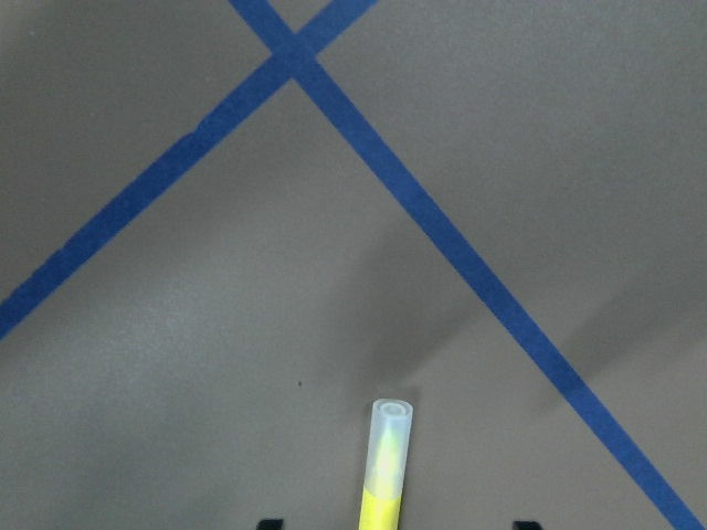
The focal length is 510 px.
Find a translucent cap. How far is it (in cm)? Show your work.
Position in the image: (391, 420)
Endpoints: (382, 498), (393, 399)
Size in pixels = √((393 - 382)² + (498 - 399)²) = 100 px
Actual size ≈ 3.9 cm
Depth = focal length × actual size / size in pixels = 510 × 3.9 / 100 = 19.9 cm
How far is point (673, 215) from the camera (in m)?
0.193
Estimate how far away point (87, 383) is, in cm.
20.1
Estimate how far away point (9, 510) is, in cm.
21.2
